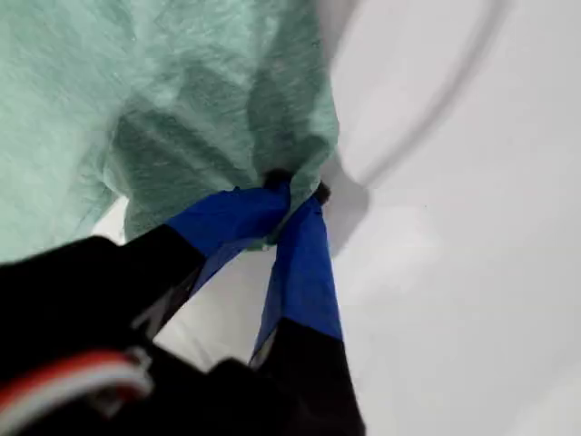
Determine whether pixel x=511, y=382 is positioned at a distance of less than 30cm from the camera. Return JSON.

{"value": true}

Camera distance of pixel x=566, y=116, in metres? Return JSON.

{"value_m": 0.13}

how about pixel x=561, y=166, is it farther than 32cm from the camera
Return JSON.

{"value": false}

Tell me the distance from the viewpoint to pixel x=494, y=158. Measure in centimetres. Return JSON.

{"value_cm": 14}

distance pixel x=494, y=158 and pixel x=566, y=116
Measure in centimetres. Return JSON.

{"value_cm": 2}

